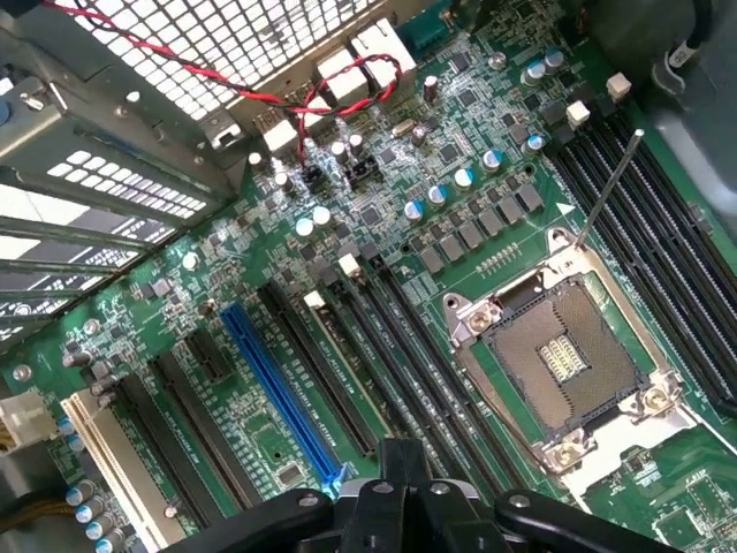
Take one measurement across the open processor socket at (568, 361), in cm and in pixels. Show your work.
True size ≈ 6.4 cm
Endpoints: (519, 393), (639, 316)
Size in pixels = sqrt((639 - 519)^2 + (393 - 316)^2) = 143 px
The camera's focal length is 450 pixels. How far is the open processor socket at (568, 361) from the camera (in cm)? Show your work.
Depth = focal length * true size / size in pixels = 450 * 6.4 / 143 = 20.1 cm
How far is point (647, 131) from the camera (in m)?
0.204
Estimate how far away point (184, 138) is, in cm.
18.2
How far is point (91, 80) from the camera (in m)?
0.126
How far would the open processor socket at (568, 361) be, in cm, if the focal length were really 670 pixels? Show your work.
Depth = focal length * true size / size in pixels = 670 * 6.4 / 143 = 30.0 cm
